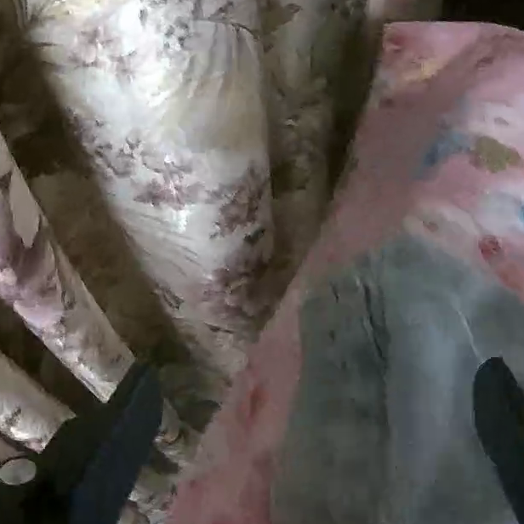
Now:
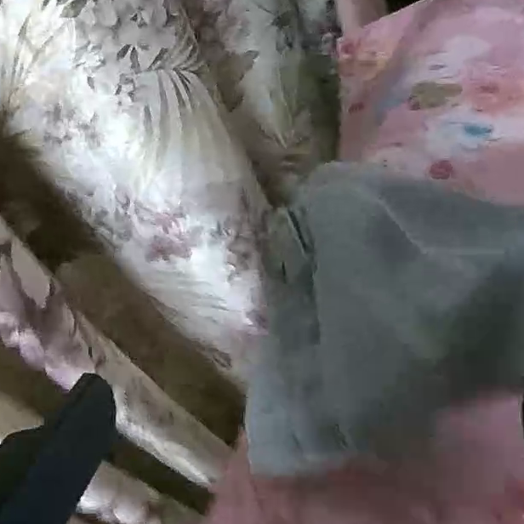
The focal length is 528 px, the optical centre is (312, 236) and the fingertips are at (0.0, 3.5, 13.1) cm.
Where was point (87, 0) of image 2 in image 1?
out of view
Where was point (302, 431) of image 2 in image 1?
[337, 508]
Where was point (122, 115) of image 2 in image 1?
[164, 59]
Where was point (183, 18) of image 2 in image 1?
out of view
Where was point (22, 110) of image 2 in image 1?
[55, 22]
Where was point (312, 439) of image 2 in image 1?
[346, 520]
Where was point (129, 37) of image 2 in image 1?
out of view
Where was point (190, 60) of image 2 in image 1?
[252, 19]
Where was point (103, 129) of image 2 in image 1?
[138, 68]
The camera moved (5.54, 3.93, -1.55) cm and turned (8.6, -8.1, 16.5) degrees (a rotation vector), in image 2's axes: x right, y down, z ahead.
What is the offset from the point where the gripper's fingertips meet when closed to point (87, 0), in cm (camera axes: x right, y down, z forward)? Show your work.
Match in image 1: out of view, so can't triangulate
Depth ≈ 24.7 cm
Right of the camera ≈ -12.3 cm
Down from the camera ≈ -12.8 cm
From the fingertips = (right, down, depth) - fingertips = (-12.3, -12.8, 24.7) - (0.0, 3.5, 13.1) = (-12.3, -16.3, 11.6) cm
Between the fingers? no
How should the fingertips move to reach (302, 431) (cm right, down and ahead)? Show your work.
Match in image 1: (337, 508)
Lens distortion: large, but it mostly cancels out here
Without the rotation = (337, 508) rotated by (-8.6, 8.1, -16.5) degrees = (517, 594)
Disparity in x = 517 - 302 = 215 px
Pixels from centre = 517 - 312 = 205 px
Depth = (focal length * move right - pixels from centre * move ahead) / disparity = (528 * 5.54 - 205 * (-1.55)) / 215 = (2925.12 - (-317.75)) / 215 = 3242.87 / 215 = 15.1 cm
Right of the camera ≈ -0.3 cm
Down from the camera ≈ 5.9 cm
From the fingertips = (right, down, depth) - fingertips = (-0.3, 5.9, 15.1) - (0.0, 3.5, 13.1) = (-0.3, 2.4, 2.0) cm
Between the fingers? no
